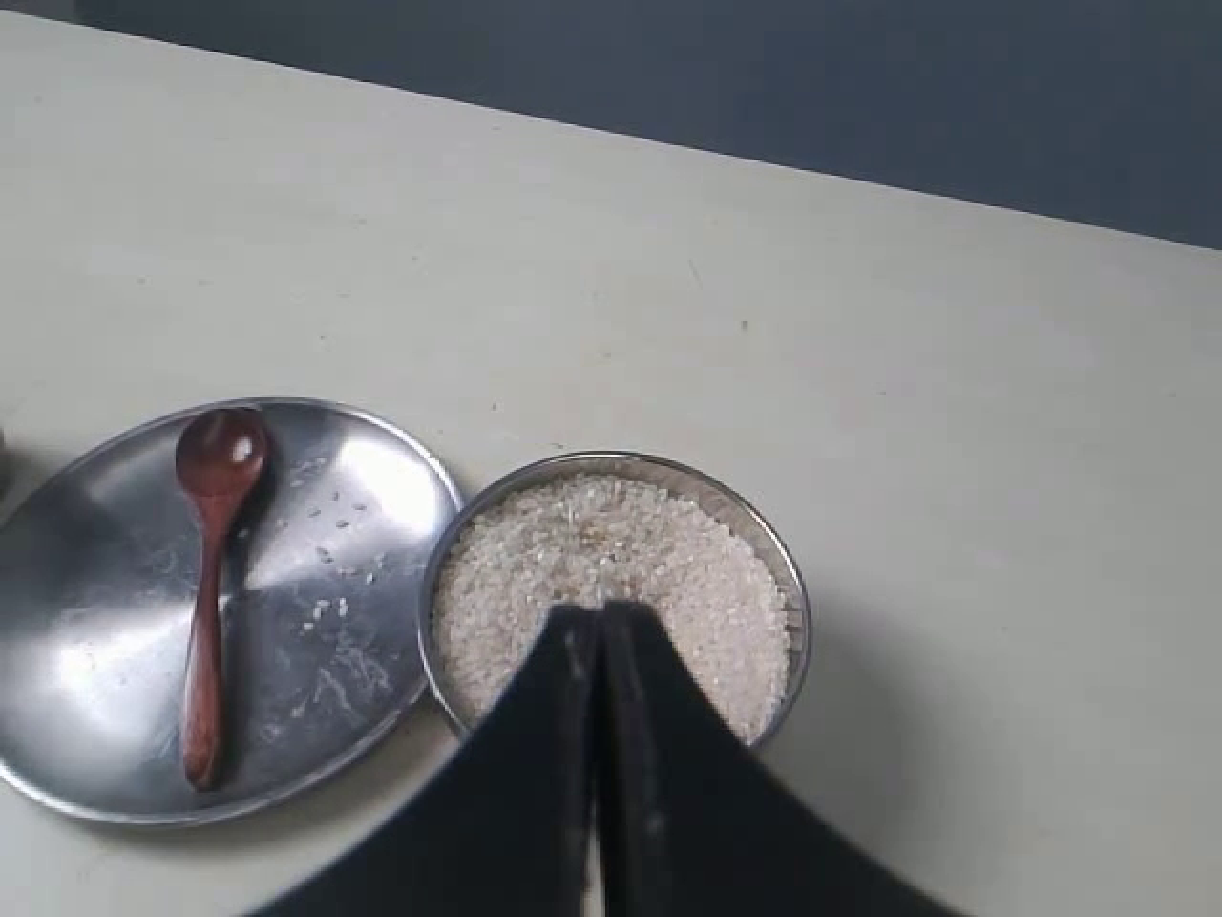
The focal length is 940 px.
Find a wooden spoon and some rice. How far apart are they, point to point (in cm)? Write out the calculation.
Wooden spoon: pixel (222, 444), depth: about 43.8 cm
Rice: pixel (587, 539), depth: about 36.6 cm
Offset in the image plane: about 17.4 cm
Depth offset = 43.8 - 36.6 = 7.2 cm
Distance = sqrt(offset in the image plane^2 + depth offset^2) = sqrt(17.4^2 + 7.2^2) = 18.8 cm
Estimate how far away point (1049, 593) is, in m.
0.425
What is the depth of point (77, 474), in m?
0.422
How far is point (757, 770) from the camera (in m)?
0.080
